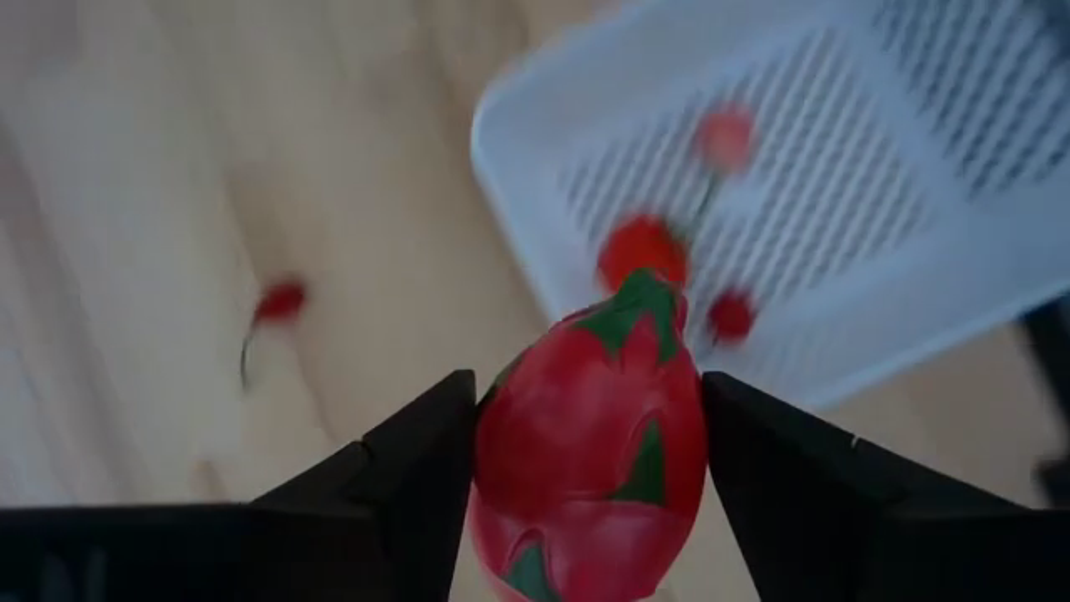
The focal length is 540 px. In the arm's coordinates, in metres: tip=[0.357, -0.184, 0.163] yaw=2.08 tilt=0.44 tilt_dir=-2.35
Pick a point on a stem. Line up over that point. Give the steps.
Stem: pixel (244, 348)
Going straight down, the gripper lands at: (588, 400)
Offset right in the image ≈ -0.199 m
Offset up in the image ≈ 0.009 m
Image right, in the arm's axes = (cos(yaw), sin(yaw)) = (cos(2.08), sin(2.08)) = (-0.487, 0.873)
Image up, in the arm's axes = (-sin(yaw), cos(yaw)) = (-0.873, -0.487)
Move = offset right × image right + offset up × image up = -0.199 × (-0.487, 0.873) + 0.009 × (-0.873, -0.487) = (0.089, -0.178) m
Target = tip + move = (0.357, -0.184) + (0.089, -0.178) = (0.446, -0.362) m
Distance to move = √(0.089² + (-0.178)²) = 0.199 m
Lined up before the move (within 0.02 m)? 0.199 ≥ 0.02, so no
